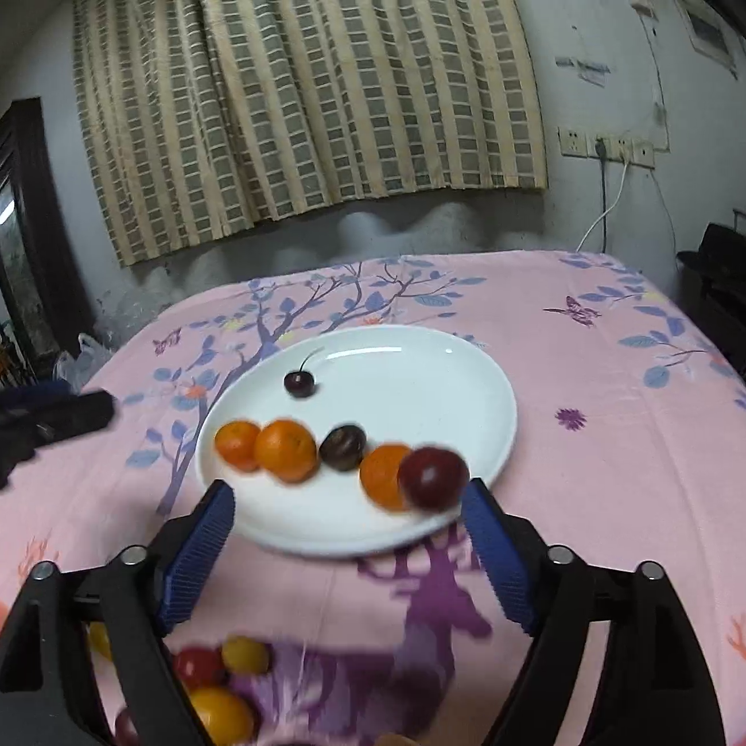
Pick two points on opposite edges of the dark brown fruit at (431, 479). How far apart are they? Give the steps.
Physical size ≈ 3.3 cm
Edges: (424, 510), (440, 448)
Apparent size = √((440 - 424)² + (510 - 448)²) = 64 px
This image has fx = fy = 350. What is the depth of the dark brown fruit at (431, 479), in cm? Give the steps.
Depth = focal length · physical size / apparent size = 350 · 3.3 / 64 = 18.0 cm
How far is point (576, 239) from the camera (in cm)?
81.5
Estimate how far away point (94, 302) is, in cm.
130.6
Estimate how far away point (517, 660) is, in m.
0.126
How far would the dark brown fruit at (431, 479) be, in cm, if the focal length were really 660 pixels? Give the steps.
Depth = focal length · physical size / apparent size = 660 · 3.3 / 64 = 34.0 cm
